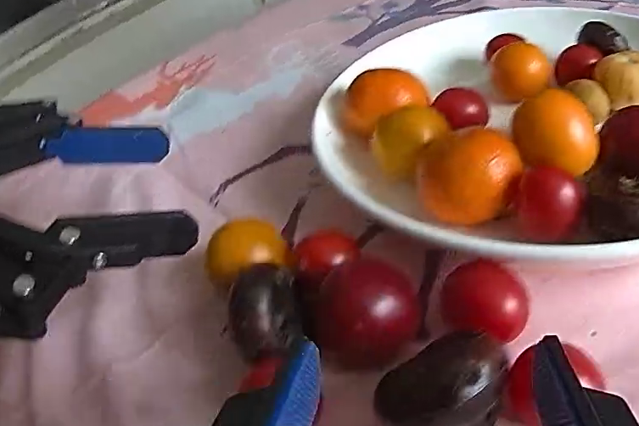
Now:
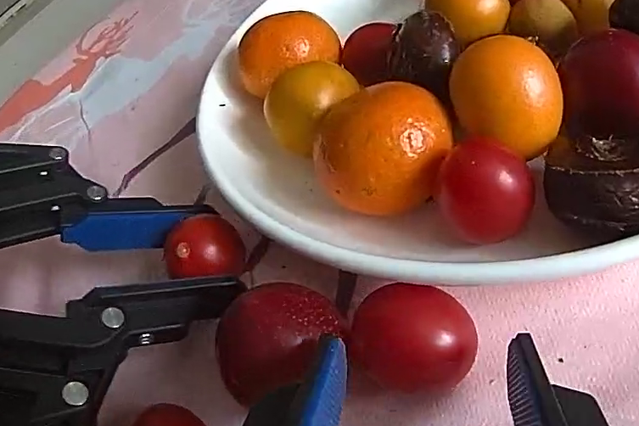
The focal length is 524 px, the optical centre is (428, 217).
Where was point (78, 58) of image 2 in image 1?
[161, 81]
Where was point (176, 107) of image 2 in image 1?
[269, 134]
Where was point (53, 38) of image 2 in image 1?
[106, 66]
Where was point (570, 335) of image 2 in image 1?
[599, 317]
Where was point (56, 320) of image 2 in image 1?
moved
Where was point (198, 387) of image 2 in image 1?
hidden
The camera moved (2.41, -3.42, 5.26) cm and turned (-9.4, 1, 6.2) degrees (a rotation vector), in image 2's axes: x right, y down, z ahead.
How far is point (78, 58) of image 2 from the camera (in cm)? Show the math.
In image 1: (161, 81)
Lens distortion: too large to triangulate
Estimated depth ~ 37.4 cm
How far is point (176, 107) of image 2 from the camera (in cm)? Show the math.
In image 1: (269, 134)
Lens distortion: too large to triangulate
Estimated depth ~ 27.6 cm
